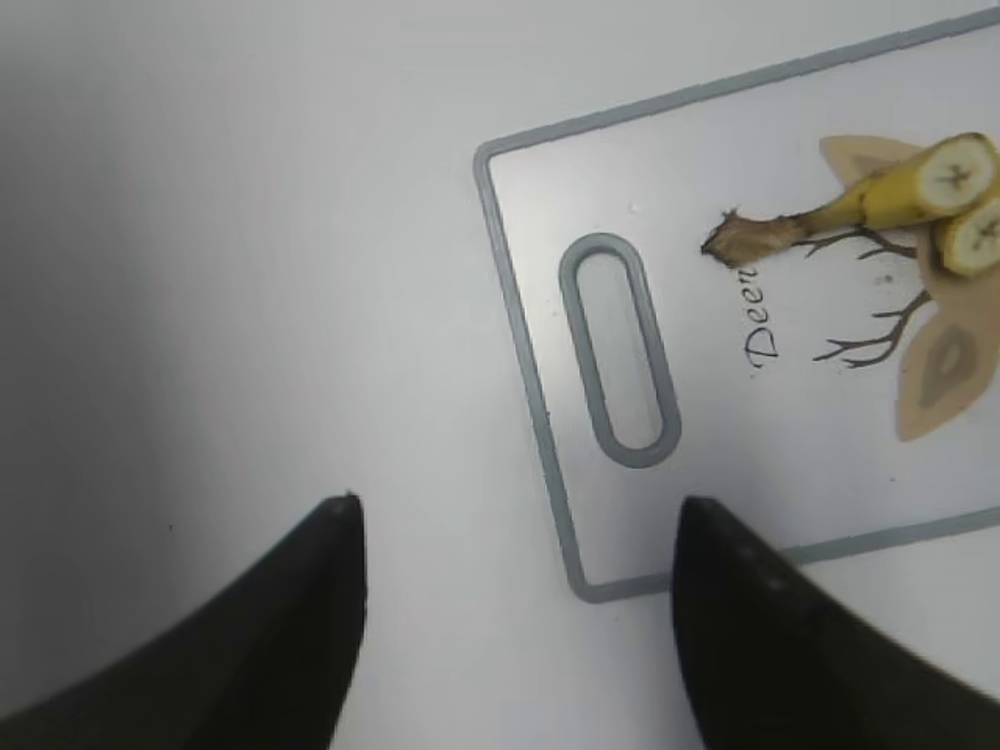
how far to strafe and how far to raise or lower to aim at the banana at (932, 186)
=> 17.0 cm right, then 2.5 cm up.
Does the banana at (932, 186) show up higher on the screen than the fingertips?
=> Yes.
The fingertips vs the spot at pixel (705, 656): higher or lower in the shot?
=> Higher.
